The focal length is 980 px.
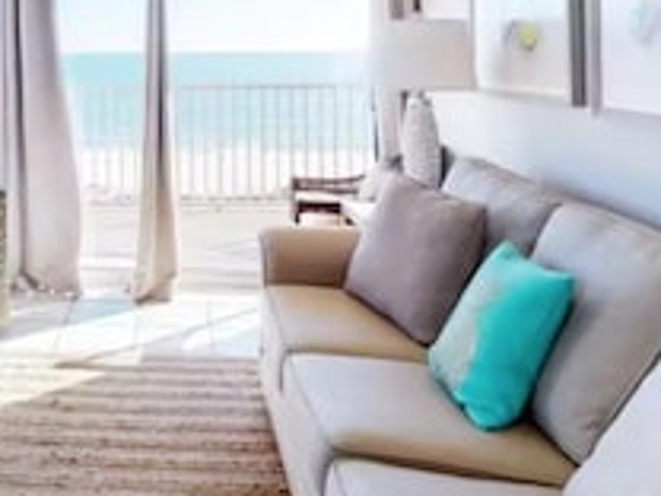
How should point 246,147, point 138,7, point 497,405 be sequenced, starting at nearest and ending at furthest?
point 497,405, point 138,7, point 246,147

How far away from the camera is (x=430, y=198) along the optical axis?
10.0 ft

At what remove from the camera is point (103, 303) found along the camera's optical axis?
4785mm

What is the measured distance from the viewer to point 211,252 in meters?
5.71

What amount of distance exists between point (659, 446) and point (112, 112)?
186 inches

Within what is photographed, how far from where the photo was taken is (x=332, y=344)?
2749mm

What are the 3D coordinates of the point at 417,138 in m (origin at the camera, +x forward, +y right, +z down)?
(3.93, 0.31, -0.43)

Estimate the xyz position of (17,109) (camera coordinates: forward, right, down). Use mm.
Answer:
(4737, -1576, -689)

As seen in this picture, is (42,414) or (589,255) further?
(42,414)

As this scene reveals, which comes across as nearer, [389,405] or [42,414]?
[389,405]

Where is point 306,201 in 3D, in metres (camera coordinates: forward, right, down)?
(4.59, -0.13, -0.22)

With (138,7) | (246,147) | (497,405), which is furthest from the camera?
(246,147)

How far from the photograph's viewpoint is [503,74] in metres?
3.70

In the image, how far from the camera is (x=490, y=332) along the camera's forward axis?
2310mm

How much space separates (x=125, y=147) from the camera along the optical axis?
603 cm

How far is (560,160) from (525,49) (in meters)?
0.43

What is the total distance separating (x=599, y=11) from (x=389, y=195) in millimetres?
820

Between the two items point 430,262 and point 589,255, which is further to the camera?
point 430,262

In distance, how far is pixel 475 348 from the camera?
234cm

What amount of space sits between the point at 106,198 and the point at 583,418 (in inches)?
173

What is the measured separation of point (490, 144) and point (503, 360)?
1830 millimetres

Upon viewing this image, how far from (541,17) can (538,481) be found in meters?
1.73

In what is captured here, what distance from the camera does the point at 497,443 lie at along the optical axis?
7.16 feet
